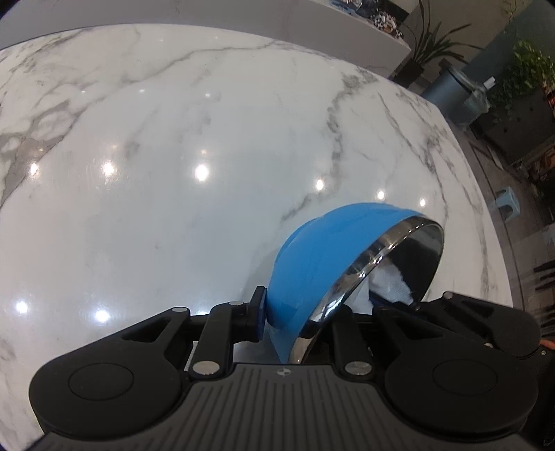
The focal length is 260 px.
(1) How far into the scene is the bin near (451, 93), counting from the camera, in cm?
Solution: 127.1 cm
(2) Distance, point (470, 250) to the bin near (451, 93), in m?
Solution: 1.563 m
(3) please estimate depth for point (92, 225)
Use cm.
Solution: 15.9 cm
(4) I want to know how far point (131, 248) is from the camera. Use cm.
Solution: 16.7 cm
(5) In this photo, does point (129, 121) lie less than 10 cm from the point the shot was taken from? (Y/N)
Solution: N
